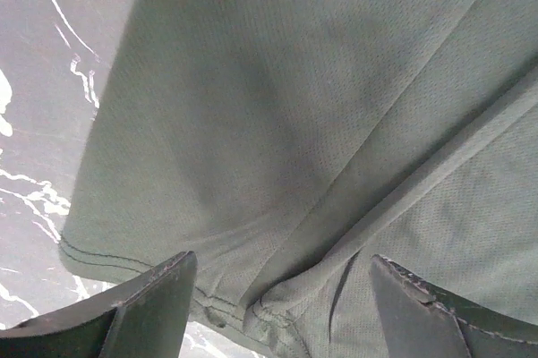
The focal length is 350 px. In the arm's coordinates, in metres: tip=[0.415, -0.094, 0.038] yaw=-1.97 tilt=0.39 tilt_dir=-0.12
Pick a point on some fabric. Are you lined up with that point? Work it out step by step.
Fabric: at (285, 140)
Where the gripper would land: (290, 231)
Error right in the picture ~ -0.003 m
Error up in the picture ~ 0.045 m
Picture right, in the arm's axes = (cos(yaw), sin(yaw)) = (cos(-1.97), sin(-1.97)) = (-0.389, -0.921)
Picture up, in the arm's axes = (-sin(yaw), cos(yaw)) = (0.921, -0.389)
Move = error right * picture right + error up * picture up = -0.003 * (-0.389, -0.921) + 0.045 * (0.921, -0.389) = (0.043, -0.015) m
Goal = tip + move = (0.415, -0.094) + (0.043, -0.015) = (0.458, -0.109) m
Length of the move = sqrt(0.043**2 + (-0.015)**2) = 0.046 m
Lined up (within 0.02 m)? 0.046 >= 0.02, so no
